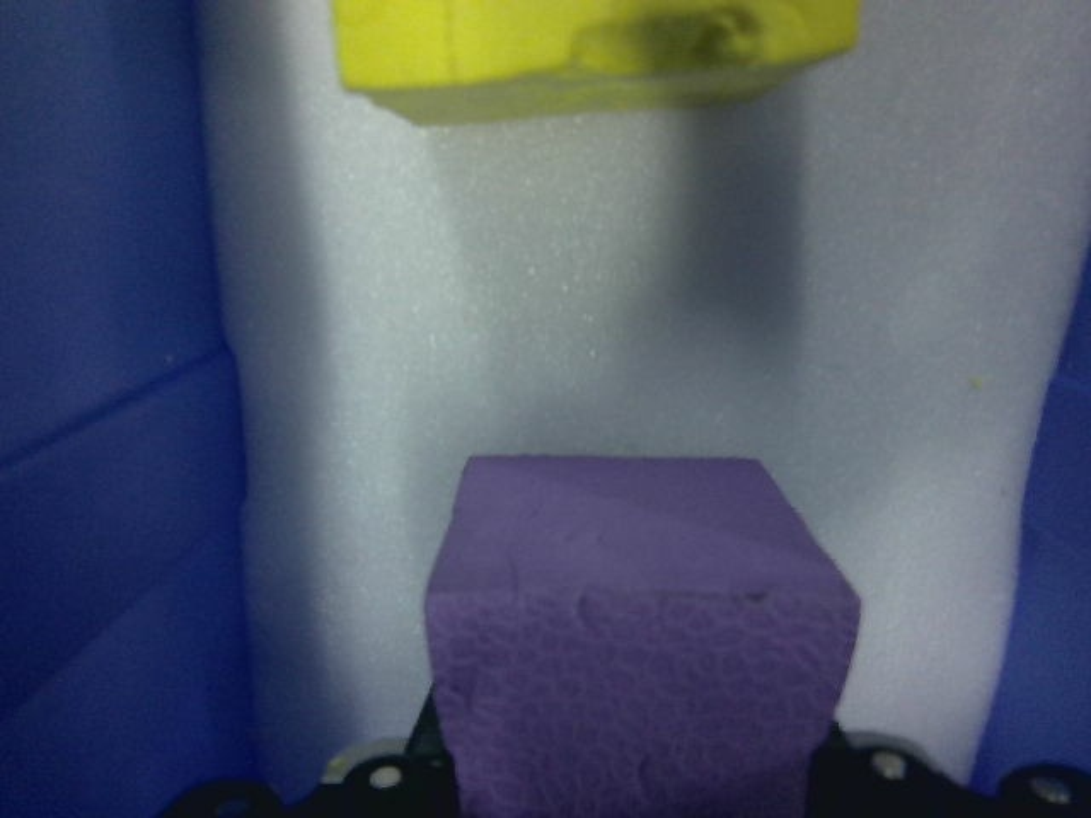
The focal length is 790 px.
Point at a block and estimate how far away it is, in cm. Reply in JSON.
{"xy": [641, 622], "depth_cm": 11.1}
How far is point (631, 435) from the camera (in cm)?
19.2
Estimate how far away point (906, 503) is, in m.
0.195
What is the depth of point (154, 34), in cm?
15.5
